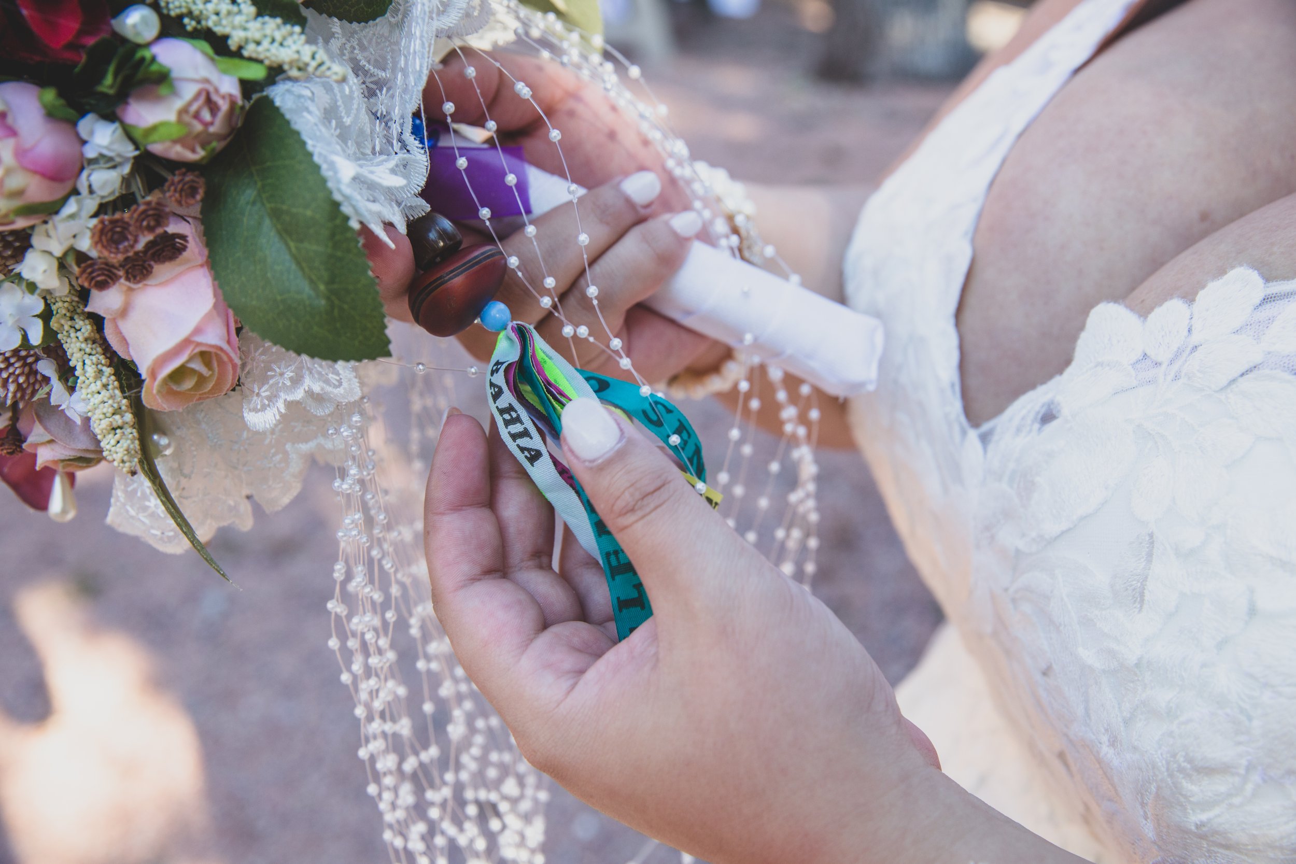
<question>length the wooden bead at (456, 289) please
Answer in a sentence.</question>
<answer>I'd say 2.9 centimeters.</answer>
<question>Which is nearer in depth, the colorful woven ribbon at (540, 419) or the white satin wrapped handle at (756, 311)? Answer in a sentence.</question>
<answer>Pretty sure it's the colorful woven ribbon.</answer>
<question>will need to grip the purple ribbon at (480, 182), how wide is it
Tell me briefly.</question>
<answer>The purple ribbon at (480, 182): about 2.9 centimeters.</answer>
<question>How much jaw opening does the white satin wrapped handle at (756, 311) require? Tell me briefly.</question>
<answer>Close to 2.6 centimeters.</answer>
